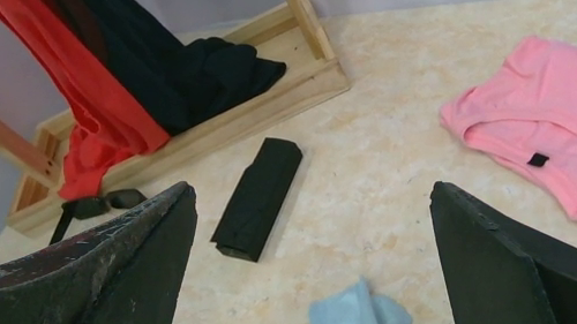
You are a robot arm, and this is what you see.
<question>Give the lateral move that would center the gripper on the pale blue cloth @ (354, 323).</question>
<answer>Right 31 mm.</answer>
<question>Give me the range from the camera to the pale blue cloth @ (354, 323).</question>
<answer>Approx. 451 mm.</answer>
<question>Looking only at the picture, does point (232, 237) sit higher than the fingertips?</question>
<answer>No.</answer>
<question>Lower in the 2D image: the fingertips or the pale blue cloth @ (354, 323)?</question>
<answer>The pale blue cloth @ (354, 323).</answer>
